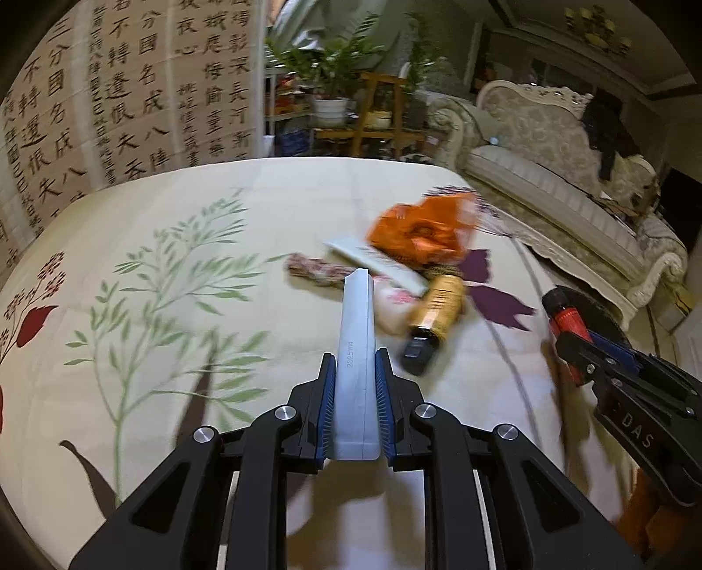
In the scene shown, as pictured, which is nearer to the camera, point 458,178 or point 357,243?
point 357,243

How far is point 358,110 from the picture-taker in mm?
969

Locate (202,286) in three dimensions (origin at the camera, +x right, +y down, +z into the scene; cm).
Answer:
(-11.3, -0.6, 17.9)

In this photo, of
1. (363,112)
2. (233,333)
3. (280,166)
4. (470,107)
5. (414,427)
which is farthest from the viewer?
(470,107)

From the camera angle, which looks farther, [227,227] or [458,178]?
[458,178]

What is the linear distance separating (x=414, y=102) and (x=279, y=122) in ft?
2.17

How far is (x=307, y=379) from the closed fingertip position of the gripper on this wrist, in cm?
3.1

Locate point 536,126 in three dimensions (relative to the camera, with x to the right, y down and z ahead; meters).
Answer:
(1.313, -1.210, 1.315)

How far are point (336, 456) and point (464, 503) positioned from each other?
2.53 inches

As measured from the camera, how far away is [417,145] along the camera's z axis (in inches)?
94.31

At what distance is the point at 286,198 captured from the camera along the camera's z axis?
276 millimetres

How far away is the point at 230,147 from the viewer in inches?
31.47

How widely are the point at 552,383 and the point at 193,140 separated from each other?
1.03 meters

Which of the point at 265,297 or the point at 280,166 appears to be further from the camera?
the point at 280,166

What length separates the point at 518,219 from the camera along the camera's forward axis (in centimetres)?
129.2

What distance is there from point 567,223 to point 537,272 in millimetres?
1314

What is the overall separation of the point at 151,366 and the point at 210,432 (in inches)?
4.35

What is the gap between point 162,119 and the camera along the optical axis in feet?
1.74

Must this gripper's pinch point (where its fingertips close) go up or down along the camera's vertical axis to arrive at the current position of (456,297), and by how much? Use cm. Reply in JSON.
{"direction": "up", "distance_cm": 3.3}

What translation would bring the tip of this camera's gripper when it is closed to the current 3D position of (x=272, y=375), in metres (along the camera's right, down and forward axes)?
(-0.046, 0.010, 0.011)

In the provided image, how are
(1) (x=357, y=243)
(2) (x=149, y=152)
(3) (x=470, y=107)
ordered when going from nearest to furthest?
(1) (x=357, y=243) < (2) (x=149, y=152) < (3) (x=470, y=107)

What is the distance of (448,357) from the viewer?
6.27 inches

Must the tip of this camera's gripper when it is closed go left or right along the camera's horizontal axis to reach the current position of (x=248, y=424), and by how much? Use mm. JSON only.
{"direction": "left", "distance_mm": 54}

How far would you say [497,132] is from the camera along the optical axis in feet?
4.95

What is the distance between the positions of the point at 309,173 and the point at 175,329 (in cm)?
26.4

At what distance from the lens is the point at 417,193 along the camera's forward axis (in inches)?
12.31

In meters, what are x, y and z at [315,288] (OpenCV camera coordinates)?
(-0.027, -0.004, 0.189)
